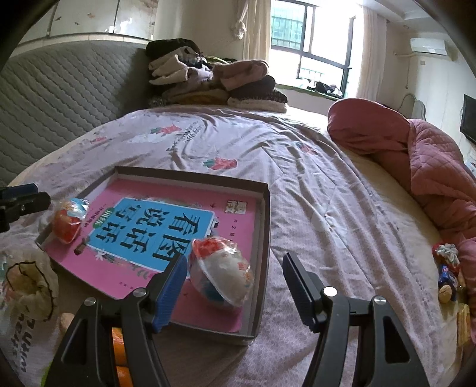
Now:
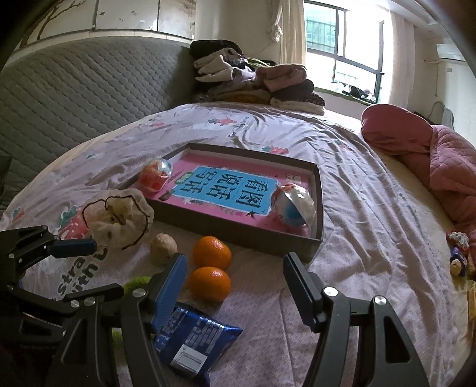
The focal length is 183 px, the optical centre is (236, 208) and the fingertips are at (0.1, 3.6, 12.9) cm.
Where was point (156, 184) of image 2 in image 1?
[68, 234]
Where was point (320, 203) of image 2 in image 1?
[267, 249]
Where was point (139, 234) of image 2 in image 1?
[50, 310]
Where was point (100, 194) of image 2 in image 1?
[16, 256]
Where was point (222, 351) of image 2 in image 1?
out of view
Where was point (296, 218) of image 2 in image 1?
[218, 301]
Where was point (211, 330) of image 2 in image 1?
out of view
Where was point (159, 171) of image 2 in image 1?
[68, 218]
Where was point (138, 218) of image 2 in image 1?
[45, 290]
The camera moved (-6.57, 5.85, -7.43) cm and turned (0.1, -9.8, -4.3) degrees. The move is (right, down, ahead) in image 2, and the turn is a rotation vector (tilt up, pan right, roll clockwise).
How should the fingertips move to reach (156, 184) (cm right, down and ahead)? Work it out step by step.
In image 1: (68, 234)
Lens distortion: too large to triangulate
Depth by eye ~ 27.3 cm
Right of the camera ~ -12.8 cm
Down from the camera ~ -3.9 cm
Offset = (right, down, depth) - fingertips = (-12.8, -3.9, 27.3) - (0.1, 3.6, 12.9) = (-12.9, -7.5, 14.4) cm
Is that point where the fingertips would close? no
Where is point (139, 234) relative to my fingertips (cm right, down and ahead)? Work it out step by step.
In image 1: (50, 310)
Lens distortion: too large to triangulate
Depth by eye ~ 19.1 cm
Right of the camera ~ -11.2 cm
Down from the camera ~ 3.0 cm
Offset = (right, down, depth) - fingertips = (-11.2, 3.0, 19.1) - (0.1, 3.6, 12.9) = (-11.3, -0.6, 6.2) cm
Is that point where the fingertips would close? no
